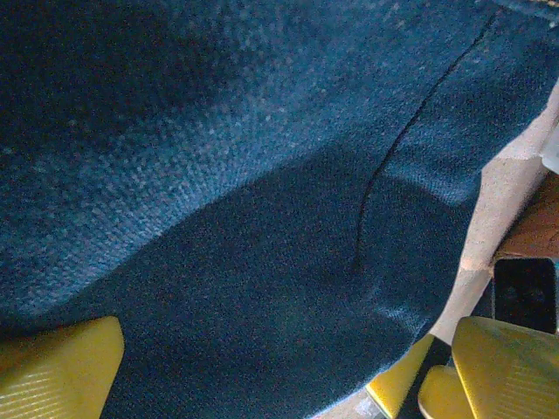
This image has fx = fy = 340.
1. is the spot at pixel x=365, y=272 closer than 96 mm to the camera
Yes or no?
no
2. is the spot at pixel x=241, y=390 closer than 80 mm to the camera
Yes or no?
no
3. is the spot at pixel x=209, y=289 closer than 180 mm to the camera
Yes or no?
yes
